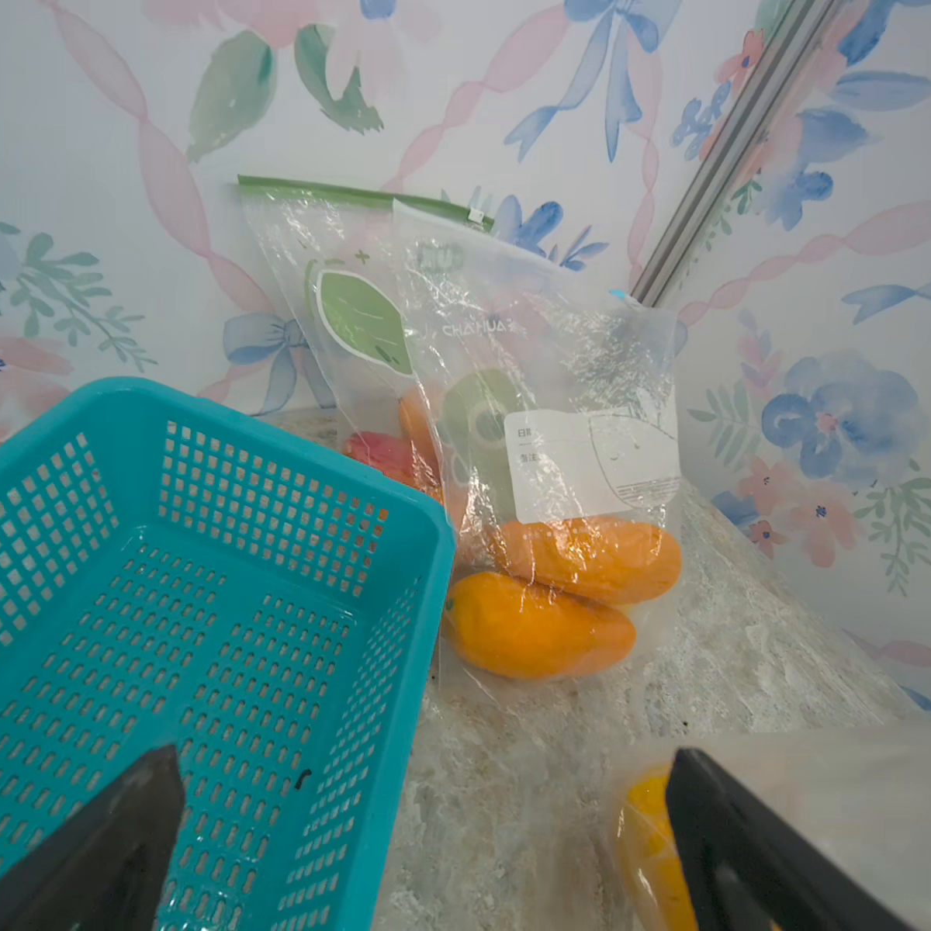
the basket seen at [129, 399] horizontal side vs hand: Left.
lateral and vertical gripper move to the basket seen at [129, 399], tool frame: 199 millimetres left, 28 millimetres down.
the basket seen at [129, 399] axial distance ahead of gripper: 270 millimetres.
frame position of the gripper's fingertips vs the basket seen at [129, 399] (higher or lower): Lower.
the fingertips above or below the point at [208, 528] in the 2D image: Below.
